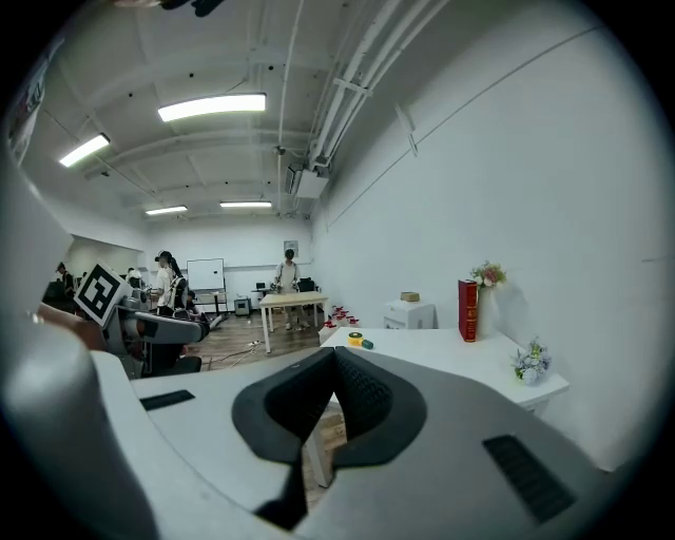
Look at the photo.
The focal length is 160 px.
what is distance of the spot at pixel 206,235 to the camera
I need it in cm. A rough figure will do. about 413 cm
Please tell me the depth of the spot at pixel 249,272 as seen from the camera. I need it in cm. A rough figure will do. about 459 cm
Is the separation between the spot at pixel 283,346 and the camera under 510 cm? yes
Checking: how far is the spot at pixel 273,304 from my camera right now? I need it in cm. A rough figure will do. about 213 cm
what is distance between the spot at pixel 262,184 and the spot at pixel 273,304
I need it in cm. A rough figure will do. about 308 cm
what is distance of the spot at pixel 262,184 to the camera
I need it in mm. about 3523 mm
